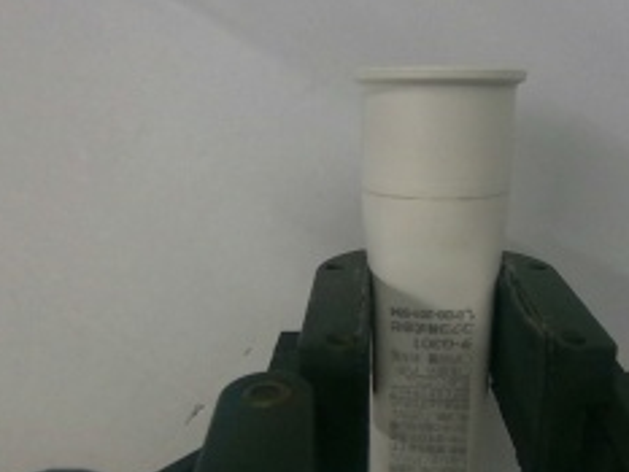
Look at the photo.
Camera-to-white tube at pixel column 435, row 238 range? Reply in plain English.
The distance from the camera to the white tube at pixel column 435, row 238 comes out to 87 millimeters.
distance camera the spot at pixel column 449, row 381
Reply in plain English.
Along the camera's viewing axis, the spot at pixel column 449, row 381 is 90 millimeters out.
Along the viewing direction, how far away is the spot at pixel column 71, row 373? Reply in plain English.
The depth of the spot at pixel column 71, row 373 is 149 millimeters.
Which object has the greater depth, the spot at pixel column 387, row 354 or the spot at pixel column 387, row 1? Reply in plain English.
Looking at the spot at pixel column 387, row 354 and the spot at pixel column 387, row 1, the one further back is the spot at pixel column 387, row 1.
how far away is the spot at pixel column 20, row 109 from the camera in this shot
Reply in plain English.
Looking through the camera, the spot at pixel column 20, row 109 is about 167 millimeters away.
